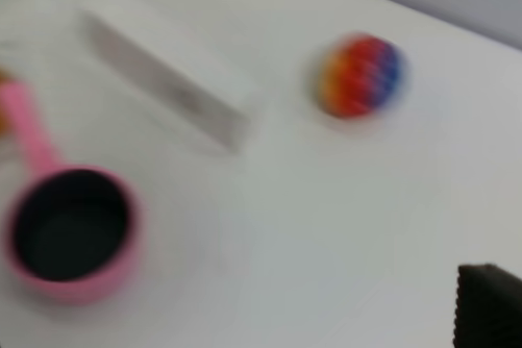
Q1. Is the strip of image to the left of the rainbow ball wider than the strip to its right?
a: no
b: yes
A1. b

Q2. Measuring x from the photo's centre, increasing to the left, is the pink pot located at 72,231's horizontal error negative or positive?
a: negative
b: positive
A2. b

